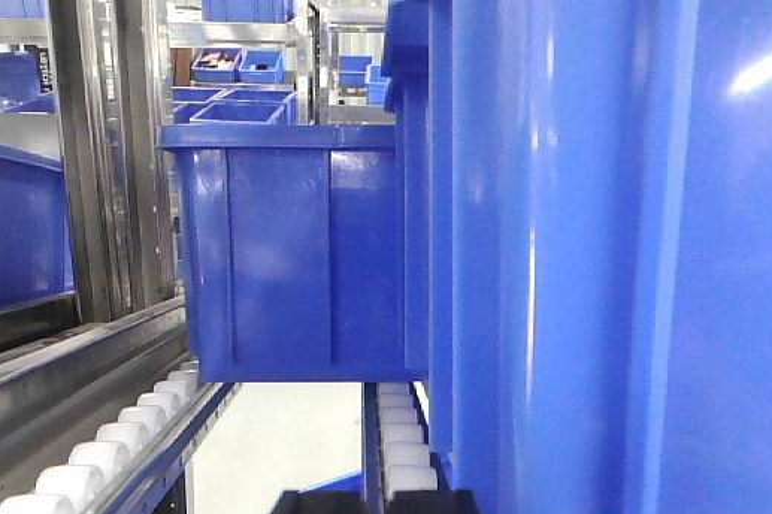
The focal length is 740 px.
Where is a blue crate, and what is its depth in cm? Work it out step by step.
Location: (296, 260)
Edges: (285, 126), (298, 378)
Size in the image = √((298 - 285)² + (378 - 126)²) = 252 px
Actual size ≈ 17.7 cm
Distance from the camera = focal length × actual size / size in the image = 740 × 17.7 / 252 = 52.0 cm
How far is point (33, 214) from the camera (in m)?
0.850
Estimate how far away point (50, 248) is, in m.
0.891
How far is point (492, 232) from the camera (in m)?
0.201
